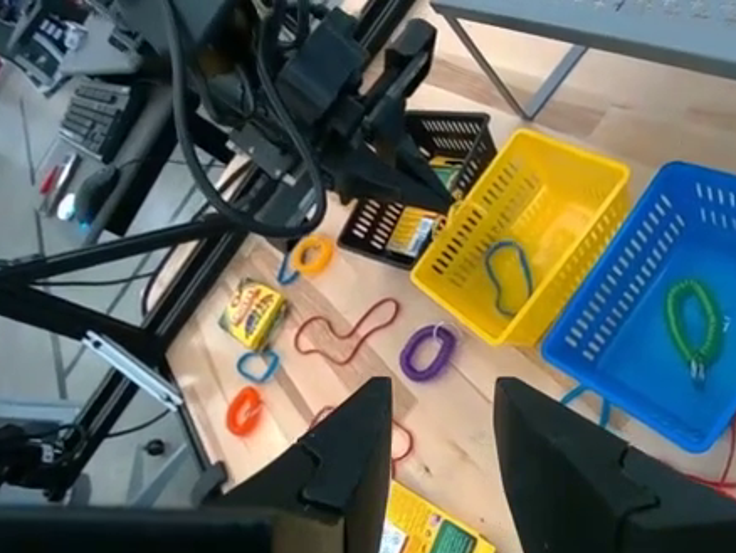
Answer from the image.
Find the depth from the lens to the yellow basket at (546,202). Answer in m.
0.464

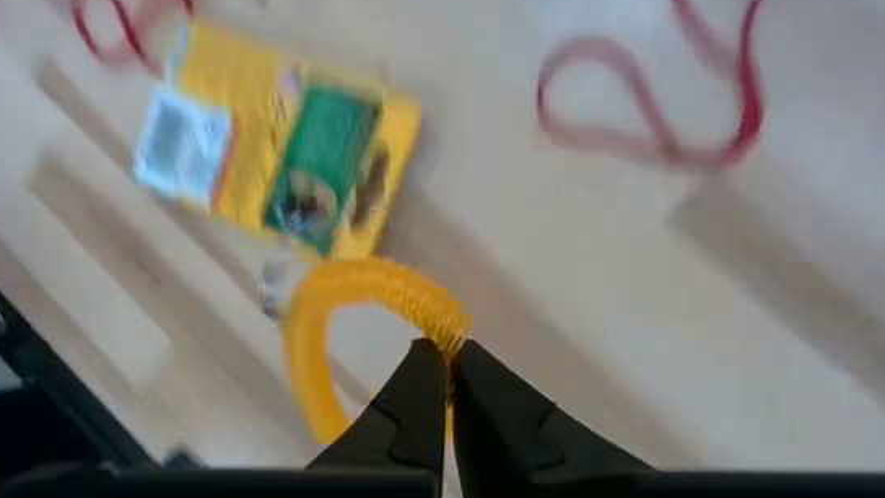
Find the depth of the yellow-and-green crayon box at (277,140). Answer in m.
0.208

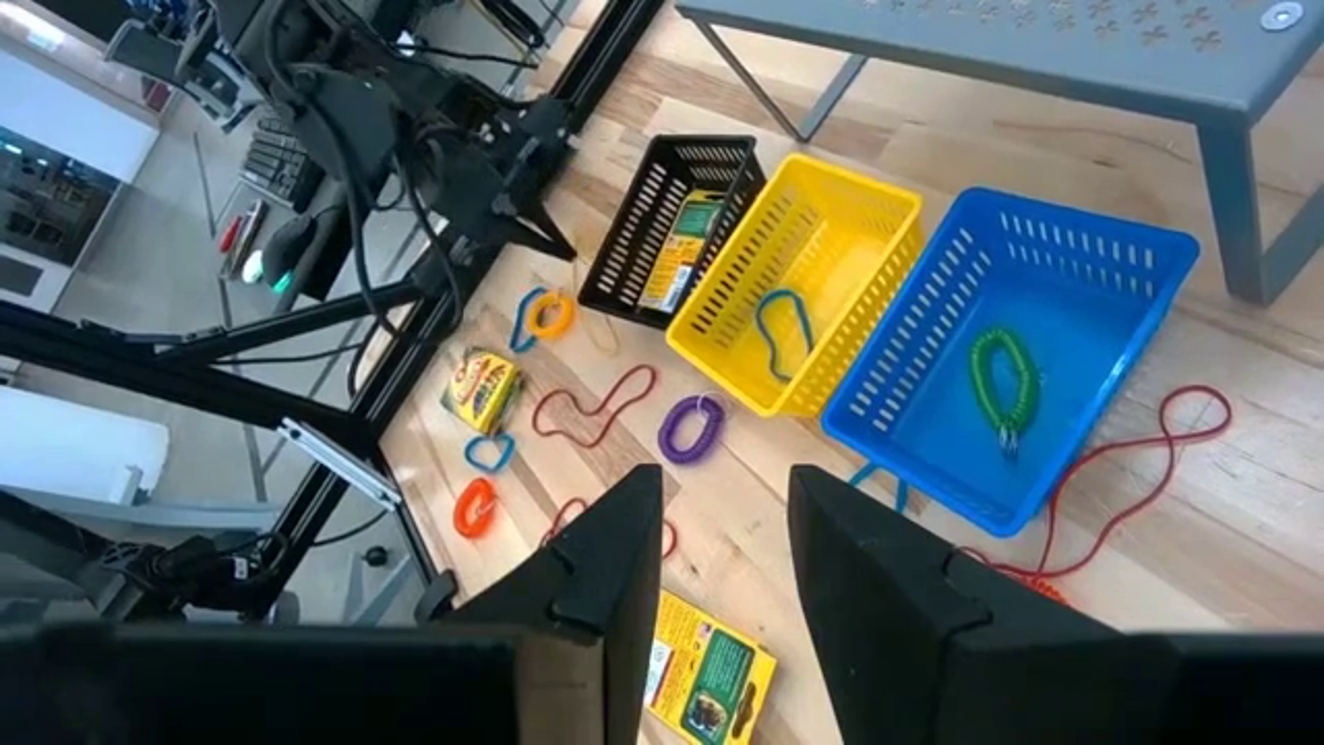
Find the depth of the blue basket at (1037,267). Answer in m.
0.368

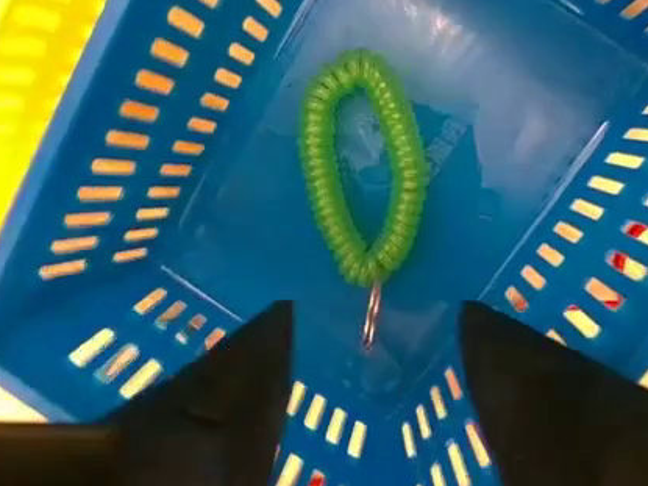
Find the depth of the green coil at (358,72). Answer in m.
0.133

